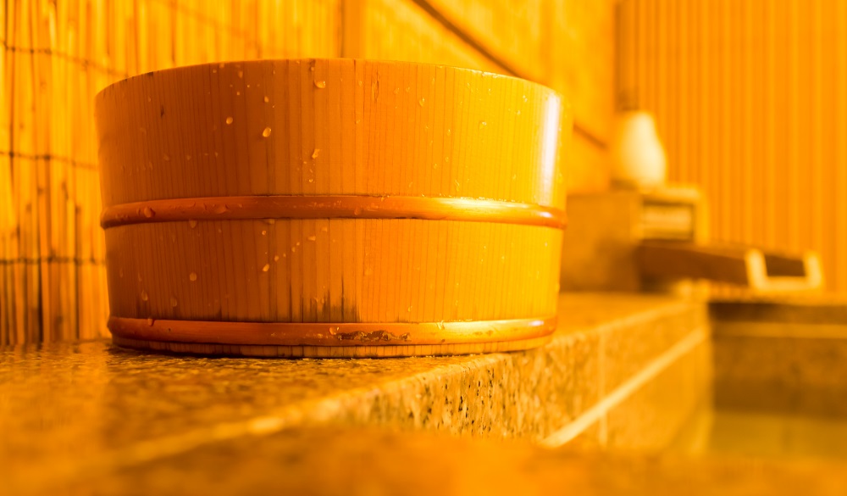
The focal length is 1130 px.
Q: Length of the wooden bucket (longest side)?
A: 0.220 m
